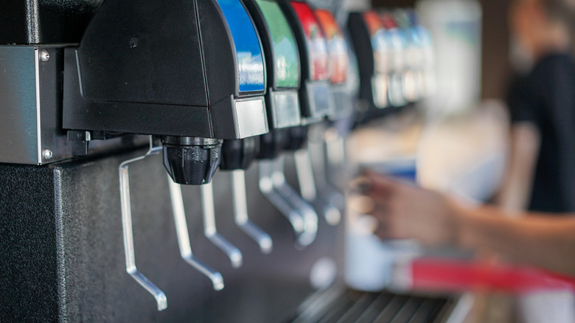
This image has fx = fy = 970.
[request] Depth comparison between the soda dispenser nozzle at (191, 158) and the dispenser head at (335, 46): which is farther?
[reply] The dispenser head
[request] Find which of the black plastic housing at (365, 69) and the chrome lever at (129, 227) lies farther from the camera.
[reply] The black plastic housing
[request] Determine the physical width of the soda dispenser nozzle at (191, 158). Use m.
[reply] 0.048 m
